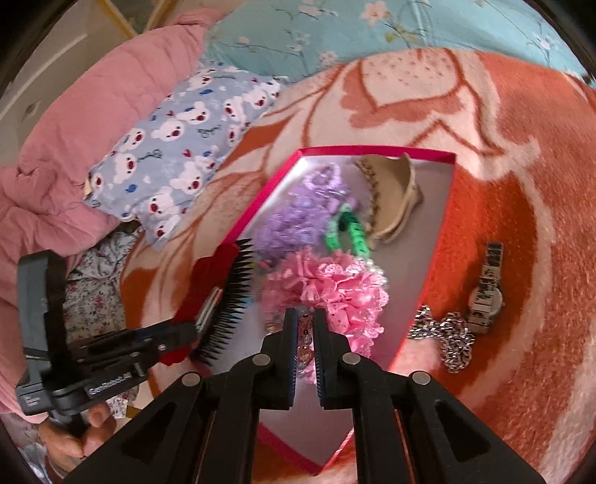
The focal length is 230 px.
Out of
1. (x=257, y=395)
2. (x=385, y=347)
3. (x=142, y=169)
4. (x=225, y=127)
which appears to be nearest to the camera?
(x=257, y=395)

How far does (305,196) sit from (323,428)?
0.696 feet

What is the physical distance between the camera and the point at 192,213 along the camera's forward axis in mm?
426

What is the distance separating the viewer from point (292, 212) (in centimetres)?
22.9

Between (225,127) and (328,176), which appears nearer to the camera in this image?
(328,176)

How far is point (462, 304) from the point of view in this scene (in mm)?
142

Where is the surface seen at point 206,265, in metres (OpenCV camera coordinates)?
(-0.099, 0.010, 0.220)

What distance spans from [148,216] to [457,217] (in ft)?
1.762

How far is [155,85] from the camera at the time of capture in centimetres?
40.1

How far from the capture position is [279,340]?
0.091m

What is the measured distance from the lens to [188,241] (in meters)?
0.366

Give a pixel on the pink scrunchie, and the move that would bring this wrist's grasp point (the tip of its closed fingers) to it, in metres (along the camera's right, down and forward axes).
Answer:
(335, 294), offset (0.018, -0.014, -0.002)

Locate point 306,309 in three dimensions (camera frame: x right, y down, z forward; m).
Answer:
(0.002, 0.032, 0.134)

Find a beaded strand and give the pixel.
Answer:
[304,337]

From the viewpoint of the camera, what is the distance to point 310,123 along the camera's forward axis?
0.388 metres

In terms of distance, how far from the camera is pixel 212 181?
1.530ft

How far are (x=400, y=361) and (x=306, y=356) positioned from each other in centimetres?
7.0

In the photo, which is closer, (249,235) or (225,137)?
(249,235)

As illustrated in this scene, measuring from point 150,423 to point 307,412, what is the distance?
0.122 m
